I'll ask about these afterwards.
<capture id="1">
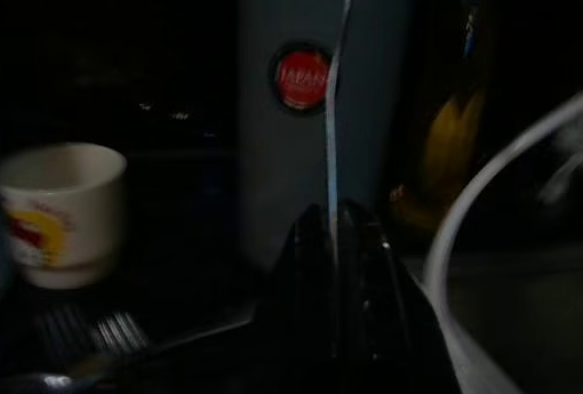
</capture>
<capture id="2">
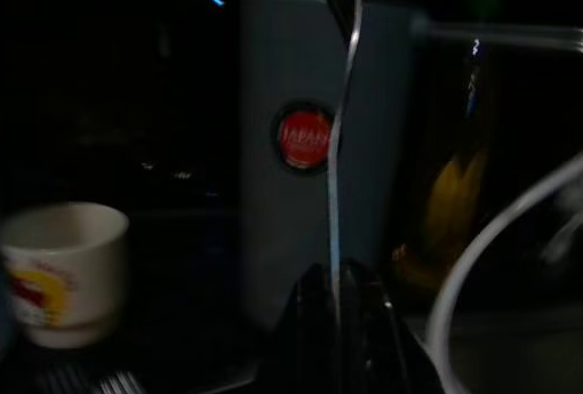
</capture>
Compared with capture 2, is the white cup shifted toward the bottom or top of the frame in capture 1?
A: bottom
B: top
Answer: B: top
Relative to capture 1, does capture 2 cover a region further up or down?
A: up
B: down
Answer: A: up
